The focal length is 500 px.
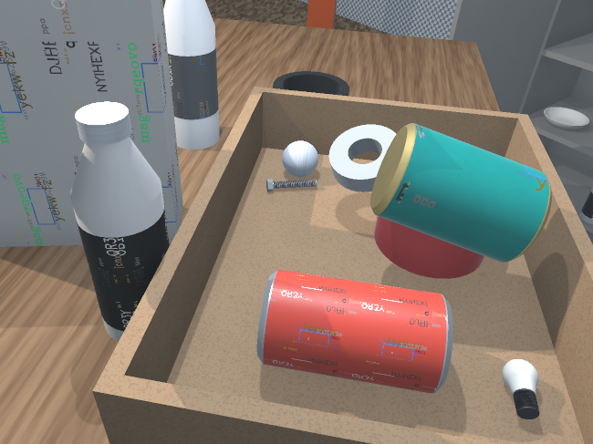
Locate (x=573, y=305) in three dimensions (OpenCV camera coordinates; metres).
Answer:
(0.198, 0.060, 0.370)

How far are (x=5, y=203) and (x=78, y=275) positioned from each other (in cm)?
8.7

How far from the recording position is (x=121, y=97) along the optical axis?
369 mm

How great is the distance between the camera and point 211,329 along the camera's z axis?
1.264ft

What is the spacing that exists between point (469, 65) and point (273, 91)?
458 millimetres

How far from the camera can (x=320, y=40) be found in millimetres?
930

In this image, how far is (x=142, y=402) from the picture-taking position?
10.16 inches

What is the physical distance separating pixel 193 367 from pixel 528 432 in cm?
22.7

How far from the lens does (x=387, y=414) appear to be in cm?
34.0

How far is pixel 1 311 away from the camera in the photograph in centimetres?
39.0

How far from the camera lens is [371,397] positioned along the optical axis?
1.144ft

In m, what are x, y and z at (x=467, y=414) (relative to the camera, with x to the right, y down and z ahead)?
(0.114, 0.128, 0.344)

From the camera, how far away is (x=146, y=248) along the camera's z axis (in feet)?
1.06

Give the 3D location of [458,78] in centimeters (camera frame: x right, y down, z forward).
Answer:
(26.0, -23.1, 81.4)

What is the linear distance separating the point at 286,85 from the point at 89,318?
40.7 cm

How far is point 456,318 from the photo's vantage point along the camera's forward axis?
40.9cm

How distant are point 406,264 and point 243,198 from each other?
18.1 cm

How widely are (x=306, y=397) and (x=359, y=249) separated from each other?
0.16 m
